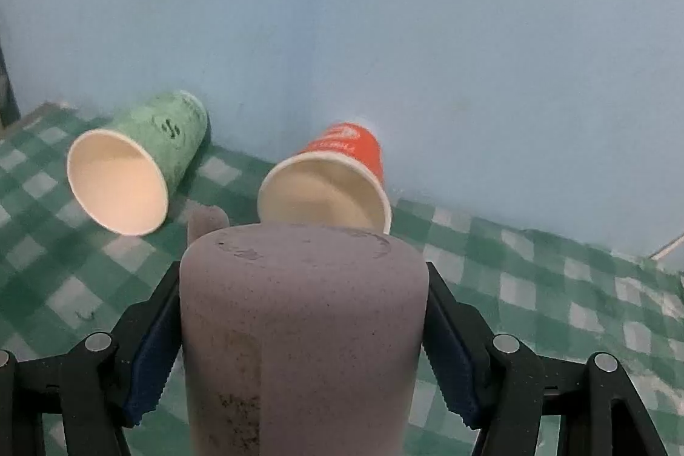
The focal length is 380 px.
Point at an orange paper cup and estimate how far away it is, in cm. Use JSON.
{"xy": [294, 189], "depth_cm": 27.4}
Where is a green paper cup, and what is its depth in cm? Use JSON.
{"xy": [126, 168], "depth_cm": 27.8}
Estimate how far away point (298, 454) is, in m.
0.064
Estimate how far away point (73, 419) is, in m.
0.047
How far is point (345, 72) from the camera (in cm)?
29.1
